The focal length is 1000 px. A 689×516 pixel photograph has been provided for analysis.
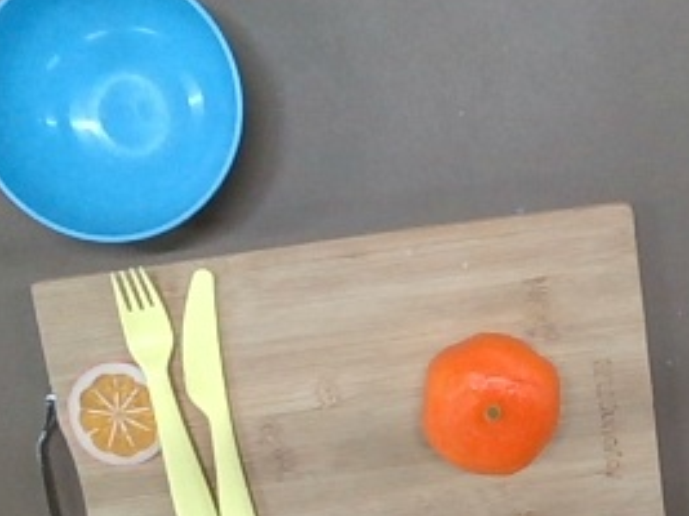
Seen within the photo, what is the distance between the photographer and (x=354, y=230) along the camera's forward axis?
22.19 inches

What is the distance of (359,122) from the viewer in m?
0.56

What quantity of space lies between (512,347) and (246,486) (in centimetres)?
16.9

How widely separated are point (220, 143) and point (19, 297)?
0.15 m

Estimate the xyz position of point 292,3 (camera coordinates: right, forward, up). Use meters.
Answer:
(-0.025, 0.560, 0.134)

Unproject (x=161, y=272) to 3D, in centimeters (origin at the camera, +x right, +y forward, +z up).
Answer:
(-9.7, 56.1, -0.9)

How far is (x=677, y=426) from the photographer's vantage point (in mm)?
550

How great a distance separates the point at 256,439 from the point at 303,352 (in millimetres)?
56

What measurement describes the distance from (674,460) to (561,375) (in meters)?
0.09

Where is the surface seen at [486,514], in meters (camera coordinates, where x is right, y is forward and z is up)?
(0.080, 0.549, -0.145)

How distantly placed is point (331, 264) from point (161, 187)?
3.82 inches

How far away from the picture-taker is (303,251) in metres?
0.55

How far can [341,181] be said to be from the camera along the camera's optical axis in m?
0.56

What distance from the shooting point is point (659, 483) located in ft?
1.77

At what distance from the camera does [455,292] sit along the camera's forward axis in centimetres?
54.5

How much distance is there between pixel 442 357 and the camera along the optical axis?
1.681 feet

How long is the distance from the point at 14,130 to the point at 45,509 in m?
0.21

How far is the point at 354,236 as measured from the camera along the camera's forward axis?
564mm
